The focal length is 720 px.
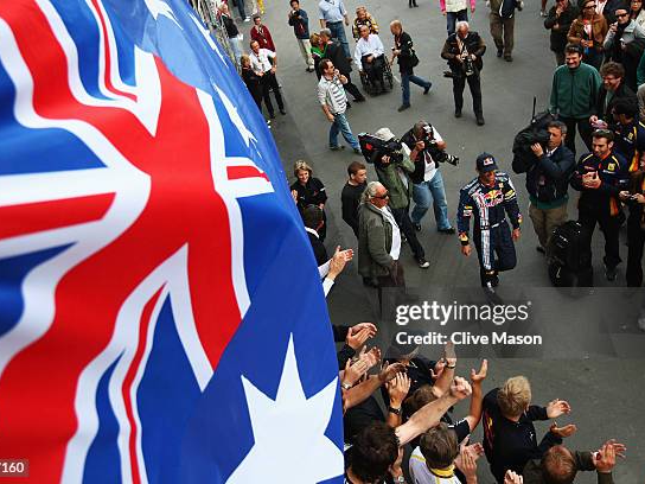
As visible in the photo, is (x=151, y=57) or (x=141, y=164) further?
(x=151, y=57)

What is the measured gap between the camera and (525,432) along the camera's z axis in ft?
14.8

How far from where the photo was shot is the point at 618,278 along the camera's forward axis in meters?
6.84

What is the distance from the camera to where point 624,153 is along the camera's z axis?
667 cm

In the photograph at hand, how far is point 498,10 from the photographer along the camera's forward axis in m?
11.2

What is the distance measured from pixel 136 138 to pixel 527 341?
18.1 feet

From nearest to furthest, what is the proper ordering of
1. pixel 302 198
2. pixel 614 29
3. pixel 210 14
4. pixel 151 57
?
pixel 151 57
pixel 210 14
pixel 302 198
pixel 614 29

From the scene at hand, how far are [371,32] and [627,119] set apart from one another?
534 centimetres

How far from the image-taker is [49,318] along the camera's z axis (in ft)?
4.32

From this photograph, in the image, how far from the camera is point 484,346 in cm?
648

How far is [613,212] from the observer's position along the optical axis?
641cm

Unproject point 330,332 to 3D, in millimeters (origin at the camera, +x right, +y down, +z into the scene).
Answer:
(26, 312, 2481)

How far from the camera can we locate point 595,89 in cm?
765

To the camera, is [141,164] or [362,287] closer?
[141,164]

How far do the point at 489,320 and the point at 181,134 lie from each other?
214 inches

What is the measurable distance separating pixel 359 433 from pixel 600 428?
259cm

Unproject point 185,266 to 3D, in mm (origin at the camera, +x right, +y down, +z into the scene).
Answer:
(-324, 58, 1706)

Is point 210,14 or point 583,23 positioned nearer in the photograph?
point 210,14

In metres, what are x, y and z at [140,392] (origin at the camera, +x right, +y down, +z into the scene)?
(-0.40, 0.33, 1.60)

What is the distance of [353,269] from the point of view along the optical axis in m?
7.68

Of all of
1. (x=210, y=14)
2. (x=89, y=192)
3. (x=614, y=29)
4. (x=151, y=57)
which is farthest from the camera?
(x=614, y=29)

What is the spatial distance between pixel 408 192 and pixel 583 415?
2656 millimetres

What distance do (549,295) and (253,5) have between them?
12205 millimetres
